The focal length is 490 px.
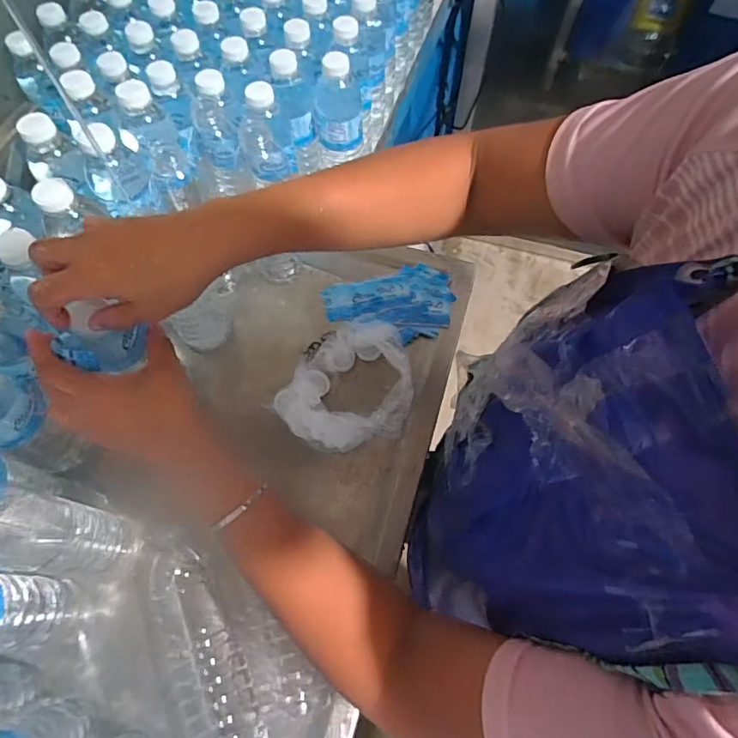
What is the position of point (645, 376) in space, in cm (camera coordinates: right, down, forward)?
(12.5, 0.3, 22.0)

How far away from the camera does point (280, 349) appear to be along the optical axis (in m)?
0.60

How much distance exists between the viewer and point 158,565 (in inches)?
18.48

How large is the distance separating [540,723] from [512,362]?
0.639ft

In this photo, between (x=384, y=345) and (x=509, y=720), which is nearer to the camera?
(x=509, y=720)

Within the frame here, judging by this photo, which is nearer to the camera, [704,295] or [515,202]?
[704,295]

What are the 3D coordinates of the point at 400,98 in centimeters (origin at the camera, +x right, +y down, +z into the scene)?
(5.6, -48.1, 86.8)

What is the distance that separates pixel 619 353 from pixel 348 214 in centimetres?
22.5

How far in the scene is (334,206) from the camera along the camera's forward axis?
36.4 centimetres

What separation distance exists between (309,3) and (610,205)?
20.95 inches

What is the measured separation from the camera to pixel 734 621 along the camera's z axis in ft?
0.58

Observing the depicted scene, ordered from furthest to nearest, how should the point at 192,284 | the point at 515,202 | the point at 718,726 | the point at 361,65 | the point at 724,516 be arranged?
1. the point at 361,65
2. the point at 515,202
3. the point at 192,284
4. the point at 724,516
5. the point at 718,726

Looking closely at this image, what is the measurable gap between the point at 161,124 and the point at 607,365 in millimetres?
571

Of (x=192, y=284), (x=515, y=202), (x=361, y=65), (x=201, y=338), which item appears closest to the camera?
(x=192, y=284)

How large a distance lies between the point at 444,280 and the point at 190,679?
0.51 metres

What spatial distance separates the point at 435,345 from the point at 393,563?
256 mm

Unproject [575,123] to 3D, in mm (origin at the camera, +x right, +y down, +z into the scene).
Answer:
(134, -159, 316)

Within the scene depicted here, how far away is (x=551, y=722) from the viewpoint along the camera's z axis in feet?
0.73

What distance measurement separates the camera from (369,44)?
27.37 inches

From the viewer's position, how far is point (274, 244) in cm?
35.4

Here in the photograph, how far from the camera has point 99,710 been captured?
44.4 centimetres

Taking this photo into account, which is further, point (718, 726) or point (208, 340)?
point (208, 340)

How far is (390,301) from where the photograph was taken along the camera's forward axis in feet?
2.03
